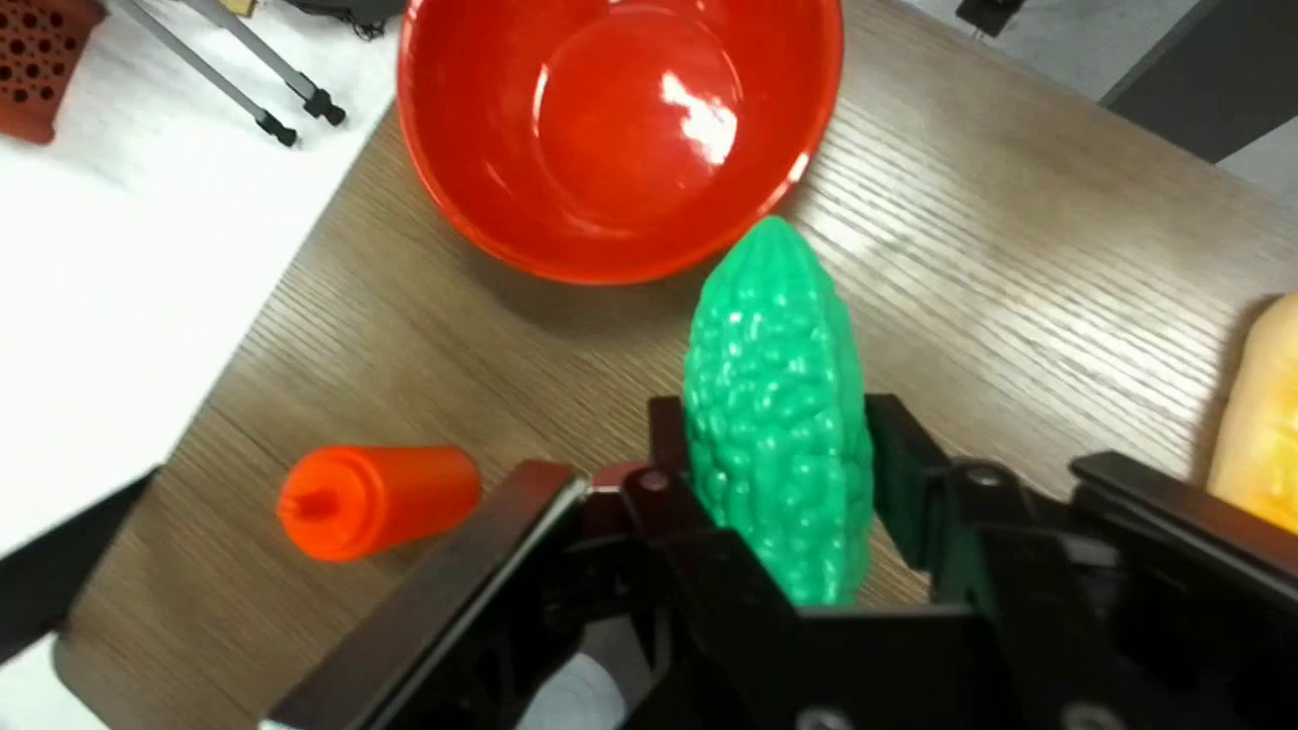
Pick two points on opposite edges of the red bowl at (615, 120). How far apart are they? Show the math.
Real span ≈ 15.0 cm
Edges: (407, 142), (817, 142)
Span in the image = 817 - 407 = 410 px
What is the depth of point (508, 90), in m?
0.32
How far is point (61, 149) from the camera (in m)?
1.18
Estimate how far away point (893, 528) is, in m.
0.15
